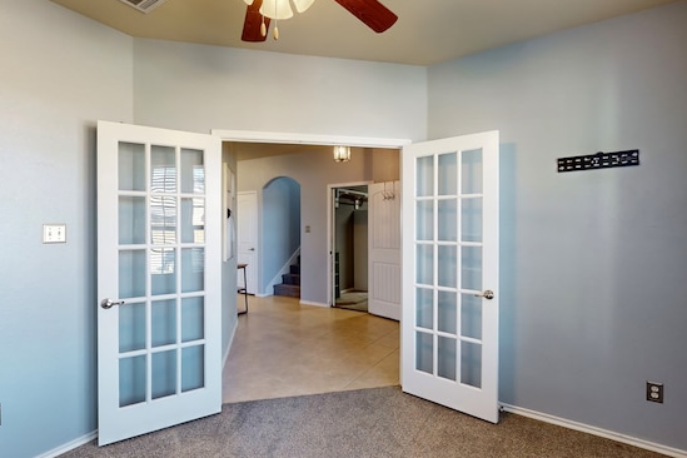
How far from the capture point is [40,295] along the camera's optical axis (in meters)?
2.15

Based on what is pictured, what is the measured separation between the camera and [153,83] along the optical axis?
2.61 meters

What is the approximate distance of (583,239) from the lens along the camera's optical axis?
2362 mm

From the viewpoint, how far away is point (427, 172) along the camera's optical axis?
9.40 ft

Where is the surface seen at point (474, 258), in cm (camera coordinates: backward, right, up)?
(-264, 98, -22)

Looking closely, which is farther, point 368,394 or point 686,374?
point 368,394

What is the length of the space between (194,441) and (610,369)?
2.70 metres

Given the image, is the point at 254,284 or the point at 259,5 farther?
the point at 254,284

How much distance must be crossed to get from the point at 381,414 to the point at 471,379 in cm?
72

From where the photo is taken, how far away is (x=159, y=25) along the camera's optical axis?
2418 mm

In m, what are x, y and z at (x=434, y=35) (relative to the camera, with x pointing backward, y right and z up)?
(-2.50, 0.65, 1.37)

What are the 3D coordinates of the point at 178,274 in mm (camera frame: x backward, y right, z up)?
(-2503, -1135, -314)

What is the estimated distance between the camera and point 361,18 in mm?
1575

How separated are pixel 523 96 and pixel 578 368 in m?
1.93

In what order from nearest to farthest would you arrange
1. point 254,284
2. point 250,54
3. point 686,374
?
1. point 686,374
2. point 250,54
3. point 254,284

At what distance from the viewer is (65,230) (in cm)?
224

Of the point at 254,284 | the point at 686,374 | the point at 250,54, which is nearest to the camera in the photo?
the point at 686,374

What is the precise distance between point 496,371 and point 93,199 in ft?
9.60

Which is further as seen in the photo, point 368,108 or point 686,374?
point 368,108

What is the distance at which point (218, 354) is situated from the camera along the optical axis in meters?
2.64

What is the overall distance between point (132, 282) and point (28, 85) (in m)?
1.29

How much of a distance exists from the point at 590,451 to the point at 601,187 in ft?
5.38

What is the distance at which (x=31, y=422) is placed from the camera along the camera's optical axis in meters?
2.13
